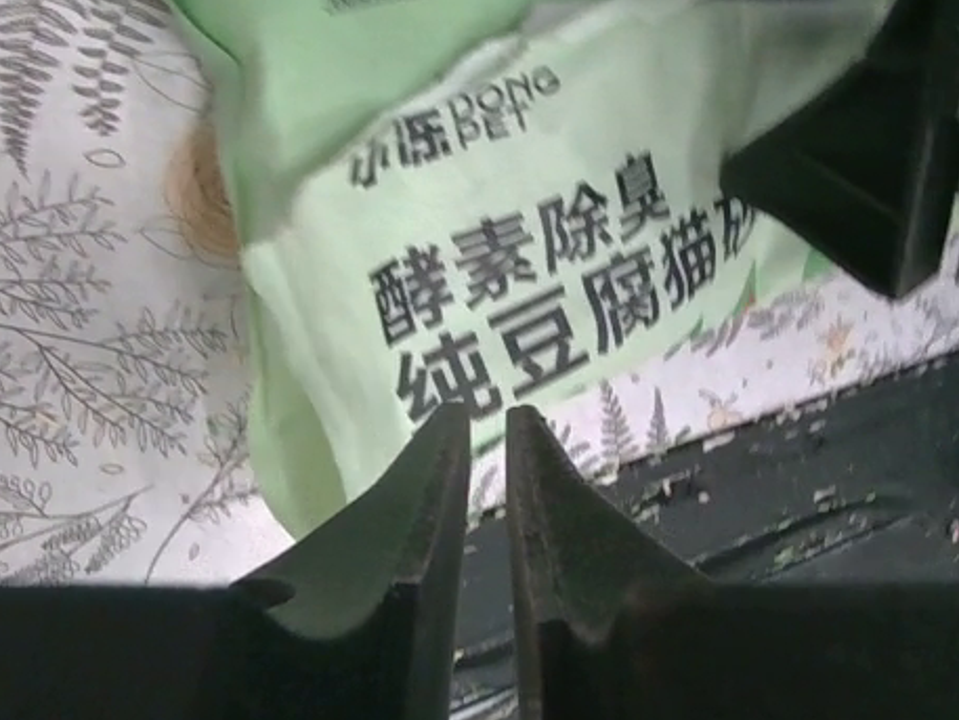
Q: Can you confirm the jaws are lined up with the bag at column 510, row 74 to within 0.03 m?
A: yep
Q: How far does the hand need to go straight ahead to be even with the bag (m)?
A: 0.123
